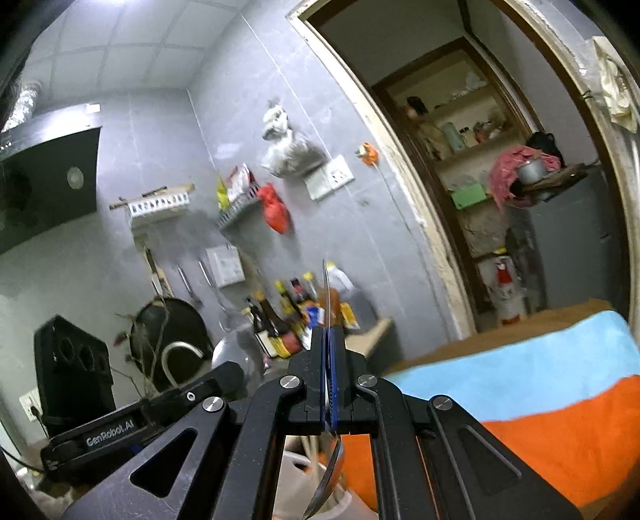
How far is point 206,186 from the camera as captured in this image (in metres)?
1.032

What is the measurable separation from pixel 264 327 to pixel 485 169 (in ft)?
6.117

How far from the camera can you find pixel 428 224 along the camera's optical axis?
65.4cm

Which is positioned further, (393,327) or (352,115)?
(393,327)

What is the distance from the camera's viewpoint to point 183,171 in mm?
955

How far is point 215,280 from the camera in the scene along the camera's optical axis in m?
0.943

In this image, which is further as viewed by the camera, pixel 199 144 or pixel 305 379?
pixel 199 144

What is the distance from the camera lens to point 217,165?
1.064 metres

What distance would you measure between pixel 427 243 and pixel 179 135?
1.238m

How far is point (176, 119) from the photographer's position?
3.157 ft

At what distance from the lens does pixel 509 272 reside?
4.139 feet

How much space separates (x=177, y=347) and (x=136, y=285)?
31.9 cm

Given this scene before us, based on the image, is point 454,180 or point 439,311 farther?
point 454,180

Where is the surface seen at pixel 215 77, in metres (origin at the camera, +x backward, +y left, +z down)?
(-0.890, 0.548, -0.989)

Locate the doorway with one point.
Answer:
[520,200]

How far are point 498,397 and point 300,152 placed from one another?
779mm

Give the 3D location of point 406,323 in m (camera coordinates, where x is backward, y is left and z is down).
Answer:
(-0.781, -0.284, 0.180)

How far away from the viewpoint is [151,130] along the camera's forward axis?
84.2cm
